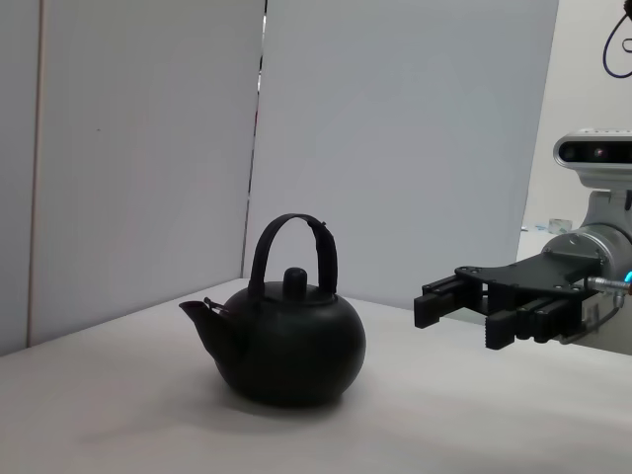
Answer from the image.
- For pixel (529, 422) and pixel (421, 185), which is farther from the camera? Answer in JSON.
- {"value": "pixel (421, 185)"}
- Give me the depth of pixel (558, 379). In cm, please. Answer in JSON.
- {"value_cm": 63.7}
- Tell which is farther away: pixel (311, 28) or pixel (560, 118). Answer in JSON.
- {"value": "pixel (560, 118)"}
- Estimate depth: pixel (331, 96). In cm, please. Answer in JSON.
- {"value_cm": 85.2}
